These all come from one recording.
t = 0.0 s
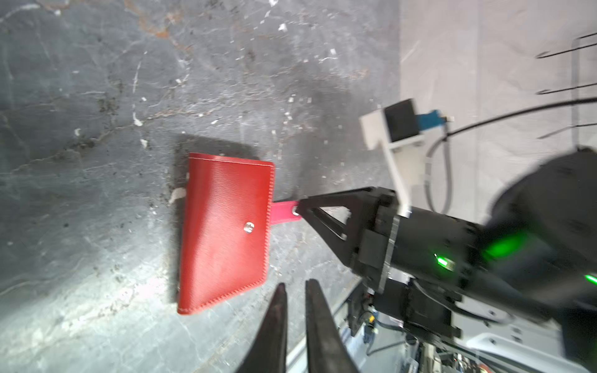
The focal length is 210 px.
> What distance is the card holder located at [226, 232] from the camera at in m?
0.160
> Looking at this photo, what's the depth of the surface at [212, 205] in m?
0.150
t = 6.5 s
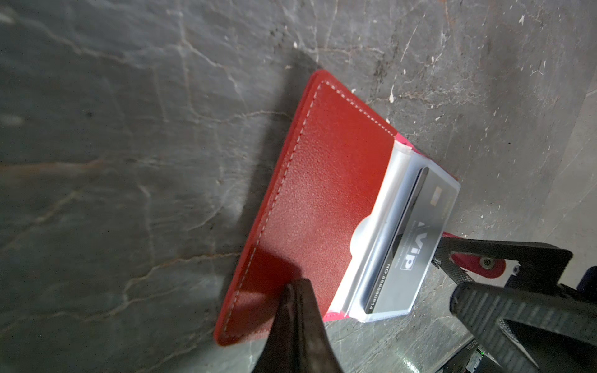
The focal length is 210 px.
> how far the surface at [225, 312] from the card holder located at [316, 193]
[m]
0.055
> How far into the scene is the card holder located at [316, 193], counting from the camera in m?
0.085
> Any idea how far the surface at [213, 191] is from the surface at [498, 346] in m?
0.130
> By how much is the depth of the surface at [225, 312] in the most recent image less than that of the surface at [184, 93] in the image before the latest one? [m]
0.075
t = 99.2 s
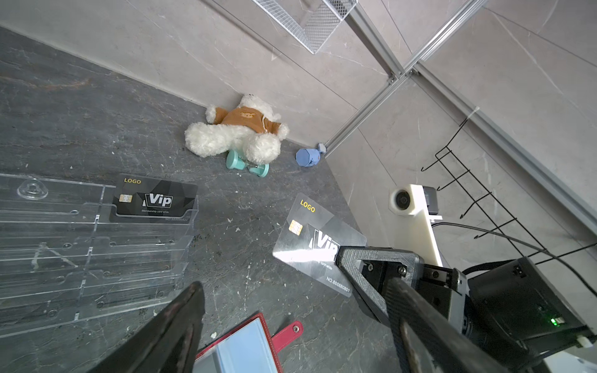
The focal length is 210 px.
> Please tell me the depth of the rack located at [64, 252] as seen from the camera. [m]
0.249
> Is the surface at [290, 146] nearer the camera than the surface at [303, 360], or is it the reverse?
surface at [303, 360]
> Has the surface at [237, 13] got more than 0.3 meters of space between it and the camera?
yes
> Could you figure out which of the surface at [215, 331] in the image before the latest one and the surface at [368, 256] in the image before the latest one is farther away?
surface at [368, 256] in the image before the latest one
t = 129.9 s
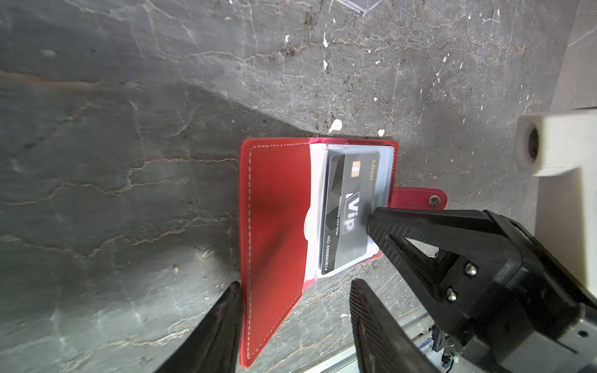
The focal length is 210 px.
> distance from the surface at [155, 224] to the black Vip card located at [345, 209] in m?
0.119
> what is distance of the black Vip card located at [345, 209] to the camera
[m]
0.156
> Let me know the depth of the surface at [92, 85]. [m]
0.084
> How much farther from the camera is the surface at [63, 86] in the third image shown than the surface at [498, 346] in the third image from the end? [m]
0.275
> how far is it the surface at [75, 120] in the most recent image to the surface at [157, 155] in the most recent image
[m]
0.030
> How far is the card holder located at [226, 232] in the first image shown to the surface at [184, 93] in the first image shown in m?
0.102
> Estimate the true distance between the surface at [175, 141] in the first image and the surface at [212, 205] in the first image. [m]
0.051
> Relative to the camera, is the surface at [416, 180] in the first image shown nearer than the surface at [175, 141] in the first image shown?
no
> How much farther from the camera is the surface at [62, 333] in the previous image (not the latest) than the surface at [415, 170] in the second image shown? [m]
0.103
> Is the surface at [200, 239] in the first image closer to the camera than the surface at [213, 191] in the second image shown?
no
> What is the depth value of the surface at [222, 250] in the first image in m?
0.160
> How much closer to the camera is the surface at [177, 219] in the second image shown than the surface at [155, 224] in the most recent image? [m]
0.037
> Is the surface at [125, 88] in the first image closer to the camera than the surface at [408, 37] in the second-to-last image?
yes
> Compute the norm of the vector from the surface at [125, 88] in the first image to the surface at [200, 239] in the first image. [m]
0.101
